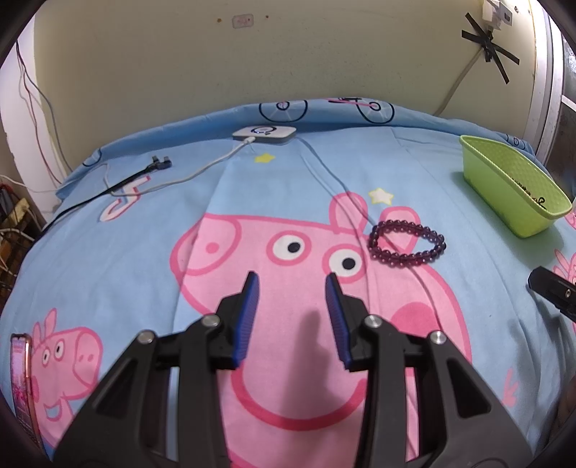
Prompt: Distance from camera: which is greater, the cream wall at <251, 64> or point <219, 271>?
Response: The cream wall at <251, 64>.

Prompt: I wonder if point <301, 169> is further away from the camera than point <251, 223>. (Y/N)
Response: Y.

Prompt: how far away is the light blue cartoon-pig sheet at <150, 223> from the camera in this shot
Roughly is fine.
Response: 20 cm.

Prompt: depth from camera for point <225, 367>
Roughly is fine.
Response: 6 cm.

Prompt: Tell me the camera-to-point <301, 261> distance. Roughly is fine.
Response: 16 cm.

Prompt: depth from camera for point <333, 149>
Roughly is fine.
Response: 28 cm.

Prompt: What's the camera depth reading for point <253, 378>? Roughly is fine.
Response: 10 cm.

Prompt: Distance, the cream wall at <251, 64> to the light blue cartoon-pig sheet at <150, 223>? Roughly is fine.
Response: 29 cm.

